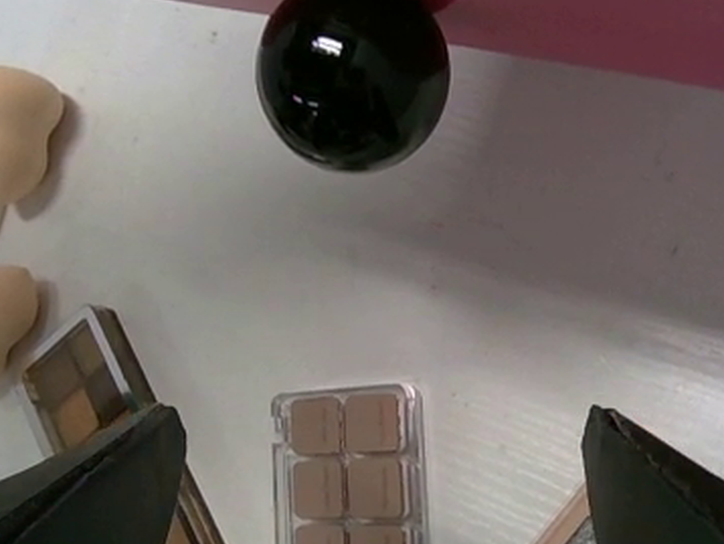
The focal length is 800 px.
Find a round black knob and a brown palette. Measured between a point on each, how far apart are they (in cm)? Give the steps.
Round black knob: pixel (354, 63), depth ≈ 11.4 cm
Brown palette: pixel (83, 379), depth ≈ 31.6 cm
Difference across the image ≈ 13.6 cm
Depth difference = 31.6 − 11.4 = 20.2 cm
Distance = √(difference across the image² + depth difference²) = √(13.6² + 20.2²) = 24.4 cm
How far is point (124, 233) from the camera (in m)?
0.322
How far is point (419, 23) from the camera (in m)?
0.117
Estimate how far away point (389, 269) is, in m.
0.272
